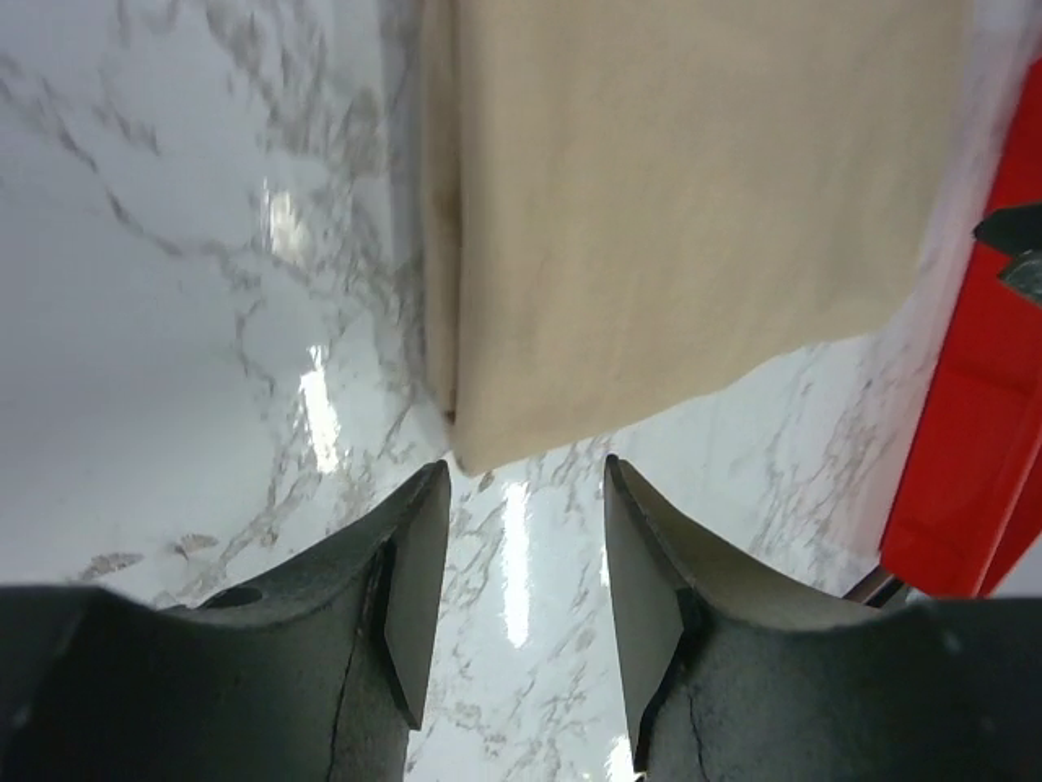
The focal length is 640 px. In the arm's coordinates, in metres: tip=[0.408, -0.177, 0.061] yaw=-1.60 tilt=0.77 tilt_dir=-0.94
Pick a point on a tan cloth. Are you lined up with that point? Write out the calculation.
Tan cloth: at (678, 191)
Spot straight below the gripper: (410, 393)
Offset right in the image ≈ 0.079 m
Offset up in the image ≈ 0.053 m
Image right, in the arm's axes = (cos(yaw), sin(yaw)) = (cos(-1.60), sin(-1.60)) = (-0.029, -1.000)
Image up, in the arm's axes = (-sin(yaw), cos(yaw)) = (1.000, -0.029)
Move = offset right × image right + offset up × image up = 0.079 × (-0.029, -1.000) + 0.053 × (1.000, -0.029) = (0.051, -0.081) m
New position = tip + move = (0.408, -0.177) + (0.051, -0.081) = (0.459, -0.258) m
Distance to move = √(0.051² + (-0.081)²) = 0.096 m
Lined up (within 0.02 m)? 0.096 ≥ 0.02, so no
